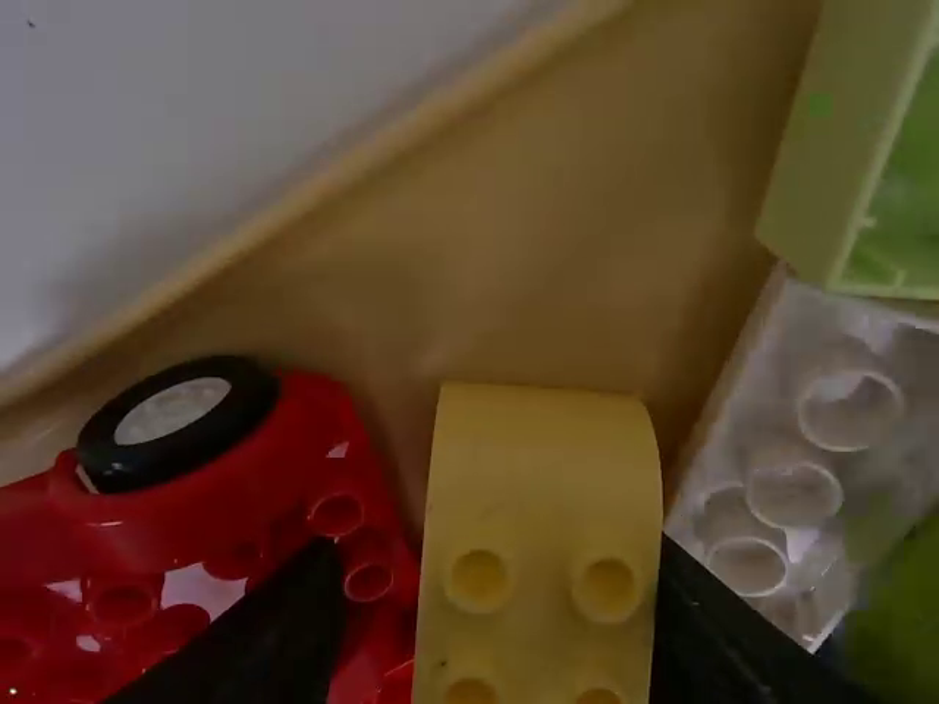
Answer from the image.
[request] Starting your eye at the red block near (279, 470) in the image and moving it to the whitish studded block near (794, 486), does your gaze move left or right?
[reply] right
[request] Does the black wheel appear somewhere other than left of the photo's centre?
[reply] no
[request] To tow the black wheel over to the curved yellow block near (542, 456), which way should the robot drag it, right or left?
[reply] right
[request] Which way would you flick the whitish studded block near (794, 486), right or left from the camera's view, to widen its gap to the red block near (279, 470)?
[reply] right
